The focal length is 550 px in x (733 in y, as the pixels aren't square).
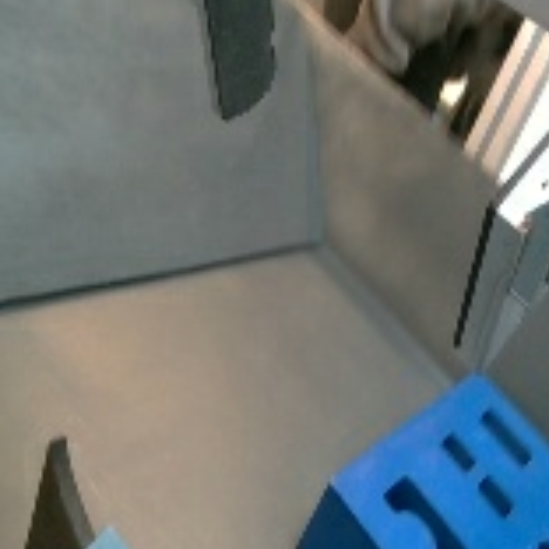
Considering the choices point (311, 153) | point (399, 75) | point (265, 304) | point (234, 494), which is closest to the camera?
point (234, 494)

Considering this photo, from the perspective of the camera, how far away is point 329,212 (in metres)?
0.62

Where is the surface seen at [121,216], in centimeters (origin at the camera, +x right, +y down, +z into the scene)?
(-11.4, -3.2, 42.6)

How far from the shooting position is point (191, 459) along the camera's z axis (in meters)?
0.34

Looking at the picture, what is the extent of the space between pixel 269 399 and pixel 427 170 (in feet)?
0.91

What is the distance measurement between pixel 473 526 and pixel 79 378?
252mm

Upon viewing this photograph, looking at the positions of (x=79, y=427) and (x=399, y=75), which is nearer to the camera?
(x=79, y=427)

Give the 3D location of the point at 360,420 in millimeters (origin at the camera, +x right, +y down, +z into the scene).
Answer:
(70, 89, 439)

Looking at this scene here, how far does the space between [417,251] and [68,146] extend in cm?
34.4

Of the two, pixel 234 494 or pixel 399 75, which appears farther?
pixel 399 75

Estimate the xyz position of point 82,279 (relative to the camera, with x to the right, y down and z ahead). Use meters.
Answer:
(-0.132, 0.003, 0.395)

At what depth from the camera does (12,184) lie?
1.203 ft

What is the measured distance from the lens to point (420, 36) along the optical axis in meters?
0.74

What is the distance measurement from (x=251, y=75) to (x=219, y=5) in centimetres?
2.1

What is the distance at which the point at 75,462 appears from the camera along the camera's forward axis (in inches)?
11.95

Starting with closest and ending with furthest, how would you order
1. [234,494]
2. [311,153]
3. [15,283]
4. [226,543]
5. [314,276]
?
1. [226,543]
2. [234,494]
3. [15,283]
4. [314,276]
5. [311,153]

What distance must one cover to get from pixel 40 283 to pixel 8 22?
0.426 feet

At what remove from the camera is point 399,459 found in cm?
33.8

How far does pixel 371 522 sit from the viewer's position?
0.953 ft

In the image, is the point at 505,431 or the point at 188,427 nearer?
the point at 188,427

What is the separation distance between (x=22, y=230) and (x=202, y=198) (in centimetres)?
16.0

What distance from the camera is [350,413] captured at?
43.8 centimetres

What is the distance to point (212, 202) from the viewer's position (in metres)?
0.50
